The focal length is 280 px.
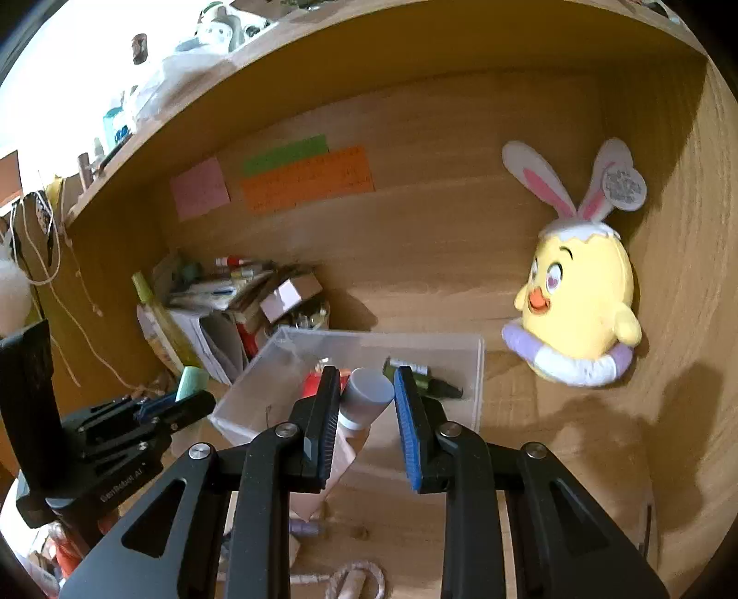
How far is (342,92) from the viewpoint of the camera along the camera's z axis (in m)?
0.25

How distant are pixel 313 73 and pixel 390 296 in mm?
327

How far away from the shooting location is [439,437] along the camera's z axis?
73mm

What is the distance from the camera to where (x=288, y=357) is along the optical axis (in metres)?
0.37

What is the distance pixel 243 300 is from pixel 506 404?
37.4 cm

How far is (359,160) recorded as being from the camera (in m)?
0.33

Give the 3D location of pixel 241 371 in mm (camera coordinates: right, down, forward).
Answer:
(-195, 103, 416)

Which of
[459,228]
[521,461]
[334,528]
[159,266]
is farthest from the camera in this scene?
[159,266]

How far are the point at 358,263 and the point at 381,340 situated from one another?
143 millimetres

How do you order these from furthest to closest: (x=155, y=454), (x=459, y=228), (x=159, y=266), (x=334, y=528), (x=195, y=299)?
(x=159, y=266), (x=195, y=299), (x=459, y=228), (x=334, y=528), (x=155, y=454)

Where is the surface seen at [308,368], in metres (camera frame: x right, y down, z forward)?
(-0.079, 0.090, 0.399)

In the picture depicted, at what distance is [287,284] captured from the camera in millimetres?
387

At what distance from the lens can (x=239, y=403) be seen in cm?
28.9

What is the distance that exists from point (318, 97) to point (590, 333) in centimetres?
36.5

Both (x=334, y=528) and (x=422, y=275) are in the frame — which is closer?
(x=334, y=528)

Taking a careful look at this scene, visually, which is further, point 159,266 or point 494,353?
point 159,266

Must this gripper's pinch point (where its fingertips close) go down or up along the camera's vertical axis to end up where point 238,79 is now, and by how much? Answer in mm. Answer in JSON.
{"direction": "up", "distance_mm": 173}

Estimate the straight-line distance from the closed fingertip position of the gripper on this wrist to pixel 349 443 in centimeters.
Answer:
4.5

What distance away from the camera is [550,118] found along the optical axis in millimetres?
226

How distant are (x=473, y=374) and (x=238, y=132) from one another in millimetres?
427

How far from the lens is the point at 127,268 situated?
41.0cm

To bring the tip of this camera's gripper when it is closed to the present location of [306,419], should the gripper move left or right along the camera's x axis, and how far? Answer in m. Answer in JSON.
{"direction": "left", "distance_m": 0.020}

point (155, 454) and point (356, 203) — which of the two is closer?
point (155, 454)

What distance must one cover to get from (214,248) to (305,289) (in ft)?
0.72

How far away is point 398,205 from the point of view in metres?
0.35

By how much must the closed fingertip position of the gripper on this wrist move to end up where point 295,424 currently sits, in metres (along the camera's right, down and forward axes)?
(-0.021, -0.001, -0.051)

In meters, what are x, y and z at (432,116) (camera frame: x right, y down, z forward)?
(0.081, -0.224, 0.275)
